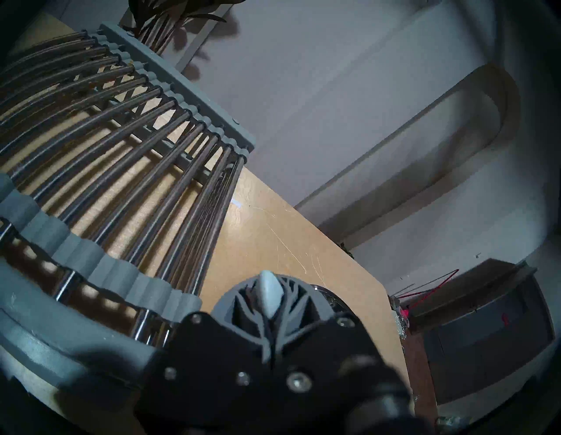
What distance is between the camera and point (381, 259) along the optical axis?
7.174 ft

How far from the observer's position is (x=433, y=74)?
1.111 meters

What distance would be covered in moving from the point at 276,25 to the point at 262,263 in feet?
5.007

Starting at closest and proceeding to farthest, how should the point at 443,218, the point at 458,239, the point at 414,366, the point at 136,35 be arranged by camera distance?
the point at 136,35 < the point at 443,218 < the point at 458,239 < the point at 414,366

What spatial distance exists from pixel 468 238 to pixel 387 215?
991 millimetres

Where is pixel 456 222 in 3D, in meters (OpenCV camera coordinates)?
(1.733, 0.059, 1.832)

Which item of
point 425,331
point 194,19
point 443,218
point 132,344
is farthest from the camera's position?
point 425,331

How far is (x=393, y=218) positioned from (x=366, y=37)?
1.484 meters

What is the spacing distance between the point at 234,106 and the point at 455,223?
2.237 metres

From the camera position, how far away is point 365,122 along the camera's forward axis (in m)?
1.353

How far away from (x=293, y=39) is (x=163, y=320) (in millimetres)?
1622

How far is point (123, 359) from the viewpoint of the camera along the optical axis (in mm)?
61

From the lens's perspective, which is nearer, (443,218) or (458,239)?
(443,218)

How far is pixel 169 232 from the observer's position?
0.682ft

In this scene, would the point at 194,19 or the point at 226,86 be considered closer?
the point at 194,19

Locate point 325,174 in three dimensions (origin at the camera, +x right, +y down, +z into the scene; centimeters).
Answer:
(38.4, -32.0, 162.2)

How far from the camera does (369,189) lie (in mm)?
1896

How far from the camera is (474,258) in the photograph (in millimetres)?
2522

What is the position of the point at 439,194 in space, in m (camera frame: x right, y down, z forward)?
(1.417, -0.191, 1.700)

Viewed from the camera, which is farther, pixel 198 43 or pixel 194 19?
pixel 198 43

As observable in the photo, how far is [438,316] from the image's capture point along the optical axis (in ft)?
9.958

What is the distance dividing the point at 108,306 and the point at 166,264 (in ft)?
0.266

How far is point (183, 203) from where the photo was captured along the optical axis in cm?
24.0
